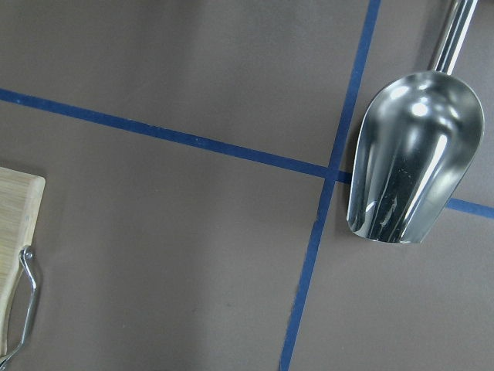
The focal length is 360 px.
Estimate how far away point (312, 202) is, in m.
0.328
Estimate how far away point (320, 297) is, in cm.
33.1
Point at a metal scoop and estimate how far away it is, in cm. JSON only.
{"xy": [422, 129], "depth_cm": 29.2}
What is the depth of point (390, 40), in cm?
32.4
